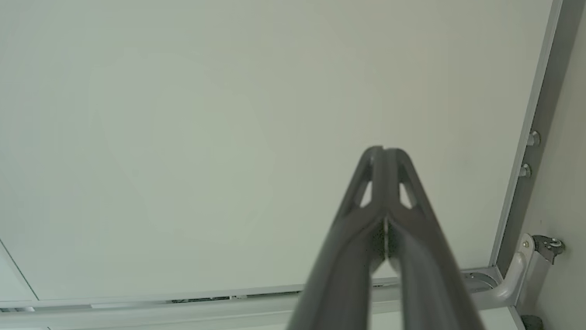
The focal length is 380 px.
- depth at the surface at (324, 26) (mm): 666
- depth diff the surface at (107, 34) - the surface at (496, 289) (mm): -155
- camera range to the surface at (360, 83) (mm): 722
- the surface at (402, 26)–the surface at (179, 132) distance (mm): 481
